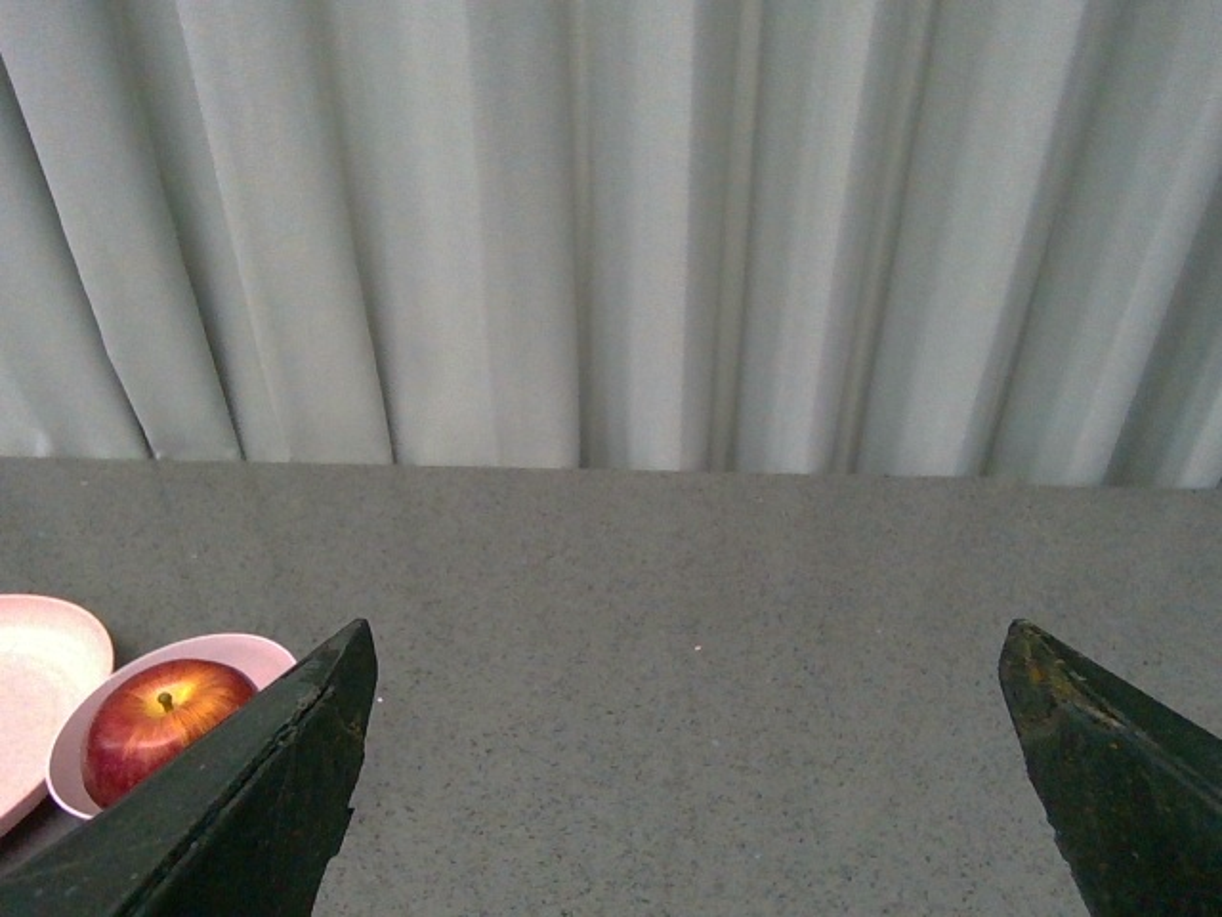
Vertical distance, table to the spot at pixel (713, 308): 15.0 cm
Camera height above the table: 35.8 cm
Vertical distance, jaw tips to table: 28.8 cm
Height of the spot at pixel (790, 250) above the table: 19.9 cm
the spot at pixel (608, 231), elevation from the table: 21.3 cm
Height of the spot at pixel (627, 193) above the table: 24.5 cm
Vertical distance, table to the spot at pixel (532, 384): 8.5 cm
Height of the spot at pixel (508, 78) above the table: 32.8 cm
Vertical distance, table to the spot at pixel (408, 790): 0.0 cm
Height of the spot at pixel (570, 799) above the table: 0.0 cm
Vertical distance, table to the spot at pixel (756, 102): 30.9 cm
